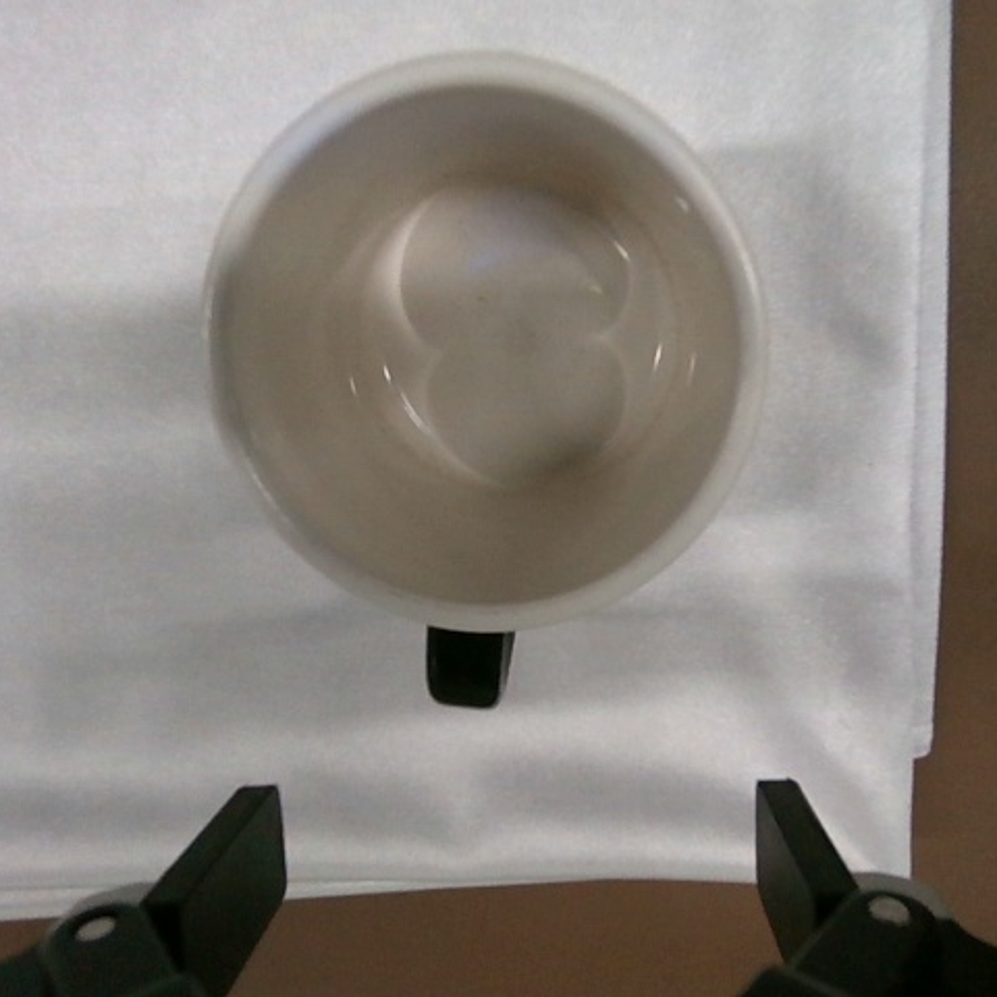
Question: In the end effector frame, what up/down move lines me up with the mug at x=482, y=316 in cm? Use signs: + is down.
Answer: -10.2

Question: How much does the wrist need to advance for the fingertips to be even with the mug at x=482, y=316 in cm?
Answer: 6.1

Question: Is the mug at x=482, y=316 located at the right of the gripper, in this picture?
Answer: no

